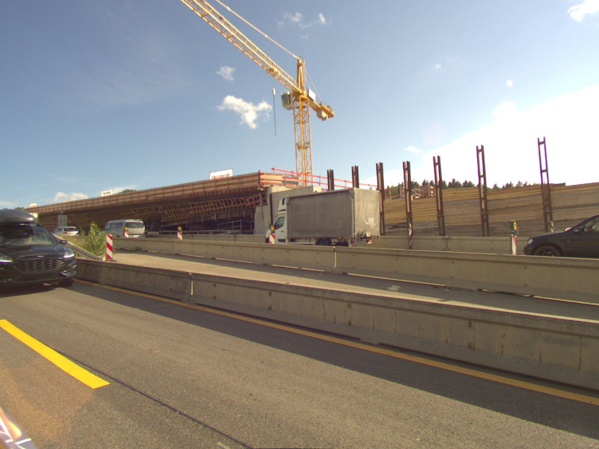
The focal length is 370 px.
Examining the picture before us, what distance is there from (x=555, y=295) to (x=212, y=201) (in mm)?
35990

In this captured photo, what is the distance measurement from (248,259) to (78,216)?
185 ft

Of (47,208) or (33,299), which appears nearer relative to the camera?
(33,299)

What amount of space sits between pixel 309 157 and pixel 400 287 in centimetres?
5864

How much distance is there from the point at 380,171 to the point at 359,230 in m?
9.16

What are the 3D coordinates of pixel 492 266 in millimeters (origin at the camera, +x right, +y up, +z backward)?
(4082, -856, -8027)

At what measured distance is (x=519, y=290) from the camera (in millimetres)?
7546

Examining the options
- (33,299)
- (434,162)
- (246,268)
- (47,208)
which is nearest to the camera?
(33,299)

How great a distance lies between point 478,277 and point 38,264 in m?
10.4

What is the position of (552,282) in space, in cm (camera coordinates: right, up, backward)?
(478, -107, -720)

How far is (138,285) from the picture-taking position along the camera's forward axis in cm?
862

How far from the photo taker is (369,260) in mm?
10525

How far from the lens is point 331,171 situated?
28.9 metres

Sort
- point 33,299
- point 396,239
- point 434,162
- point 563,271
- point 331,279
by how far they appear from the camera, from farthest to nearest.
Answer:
point 434,162 → point 396,239 → point 331,279 → point 33,299 → point 563,271

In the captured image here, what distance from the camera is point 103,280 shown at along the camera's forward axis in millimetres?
9844

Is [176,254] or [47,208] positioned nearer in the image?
[176,254]

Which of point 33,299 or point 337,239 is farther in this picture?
point 337,239

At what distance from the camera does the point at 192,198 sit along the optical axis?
3914cm

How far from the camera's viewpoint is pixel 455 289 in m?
8.39

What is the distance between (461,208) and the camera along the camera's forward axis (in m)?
22.9

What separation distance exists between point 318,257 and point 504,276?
5559 mm

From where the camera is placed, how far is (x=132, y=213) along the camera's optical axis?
50.0 meters

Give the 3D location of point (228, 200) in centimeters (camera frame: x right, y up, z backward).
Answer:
(-735, 242, -3825)
